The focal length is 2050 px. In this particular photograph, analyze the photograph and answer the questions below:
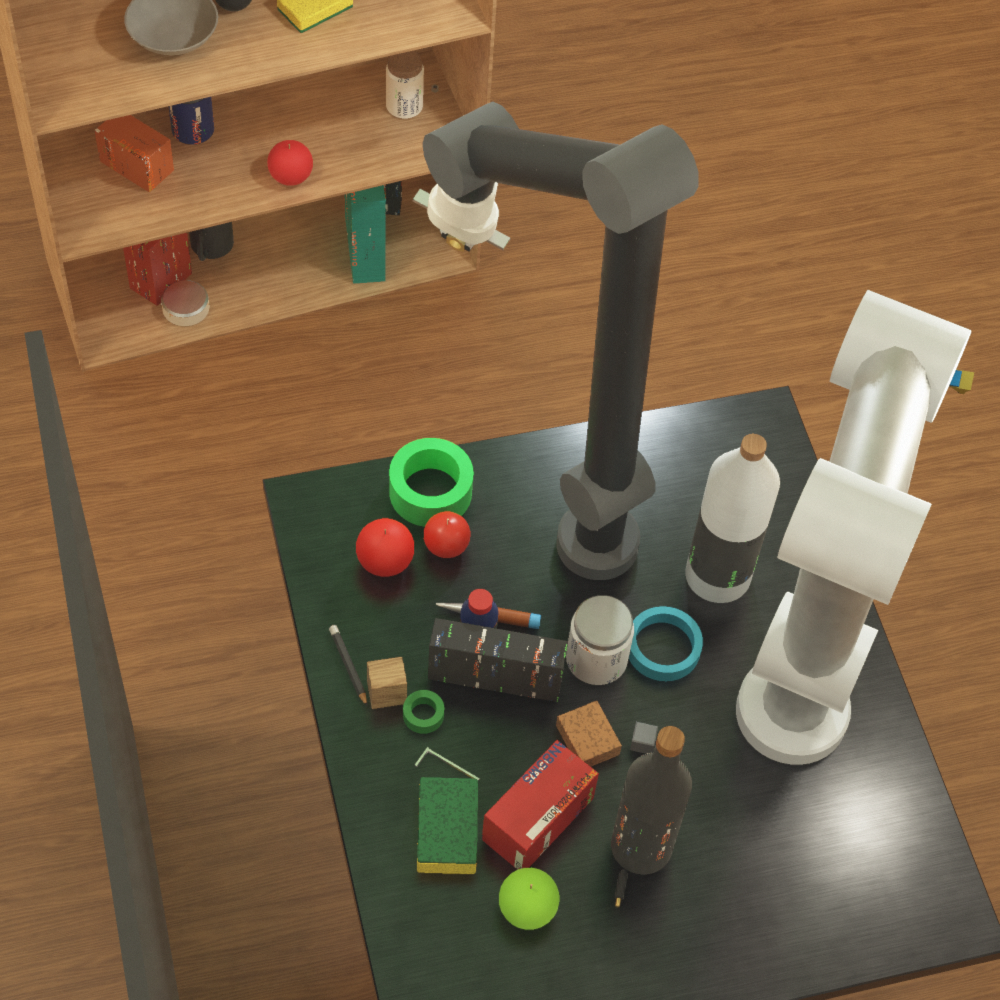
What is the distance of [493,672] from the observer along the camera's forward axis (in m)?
2.573

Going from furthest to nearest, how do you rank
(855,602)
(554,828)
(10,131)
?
(10,131)
(554,828)
(855,602)

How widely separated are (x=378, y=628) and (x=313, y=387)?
3.591ft

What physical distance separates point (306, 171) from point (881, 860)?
159.9 centimetres

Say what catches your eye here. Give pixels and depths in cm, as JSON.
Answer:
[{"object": "bottle", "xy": [732, 522], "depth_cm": 253.5}]

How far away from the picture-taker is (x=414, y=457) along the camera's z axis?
2.755 meters

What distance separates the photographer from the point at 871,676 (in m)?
2.654

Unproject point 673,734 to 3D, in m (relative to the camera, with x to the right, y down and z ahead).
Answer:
(0.192, 0.259, 2.261)

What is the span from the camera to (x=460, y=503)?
8.935 ft

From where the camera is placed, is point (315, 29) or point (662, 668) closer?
point (662, 668)

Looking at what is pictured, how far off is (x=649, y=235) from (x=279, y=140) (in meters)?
1.527

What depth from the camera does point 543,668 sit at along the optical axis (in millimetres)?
2542

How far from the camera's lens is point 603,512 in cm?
256.8

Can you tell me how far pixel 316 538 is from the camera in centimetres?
272.4

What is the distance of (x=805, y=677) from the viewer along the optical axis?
243.1cm

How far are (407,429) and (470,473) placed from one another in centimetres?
91.2

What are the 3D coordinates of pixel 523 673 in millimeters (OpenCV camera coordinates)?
(29, 217, 2562)

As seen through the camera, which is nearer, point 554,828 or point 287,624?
point 554,828
